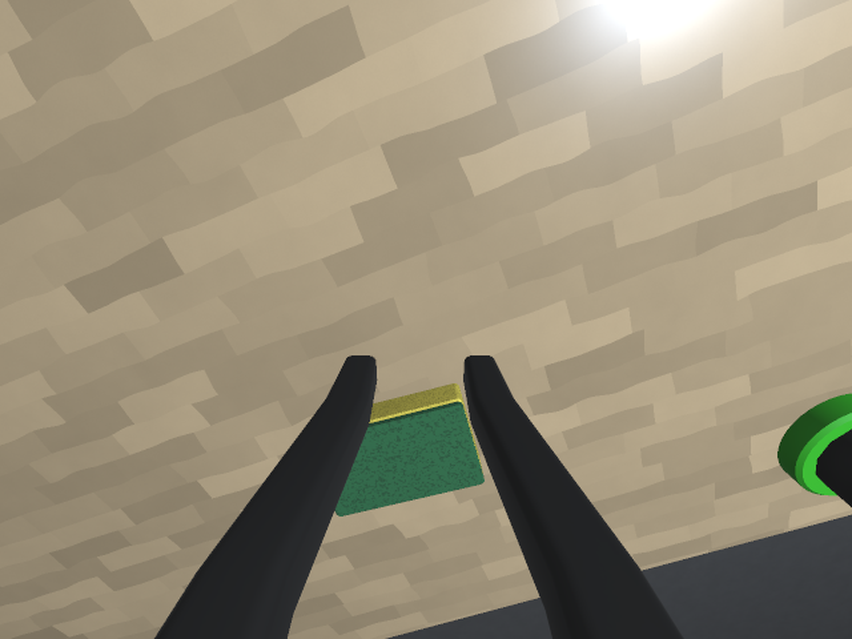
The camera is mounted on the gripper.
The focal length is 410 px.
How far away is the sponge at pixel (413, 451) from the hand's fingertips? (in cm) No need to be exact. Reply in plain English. The straight-line distance between the gripper tips and the sponge at pixel (413, 451) is 17 cm.
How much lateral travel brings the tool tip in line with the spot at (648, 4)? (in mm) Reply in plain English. The lateral shift required before the jaws line up with the spot at (648, 4) is 115 mm to the right.
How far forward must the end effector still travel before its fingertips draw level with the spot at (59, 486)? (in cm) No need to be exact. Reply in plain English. The approach depth from the fingertips to the spot at (59, 486) is about 13 cm.
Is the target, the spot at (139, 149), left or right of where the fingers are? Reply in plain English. The side of the gripper that the spot at (139, 149) is on is the left.
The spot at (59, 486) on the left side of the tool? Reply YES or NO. YES
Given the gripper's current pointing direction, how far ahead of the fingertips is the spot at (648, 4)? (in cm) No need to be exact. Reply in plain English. Ignoring sideways offset, the spot at (648, 4) is ahead of the fingertips along the tool axis by 14 cm.
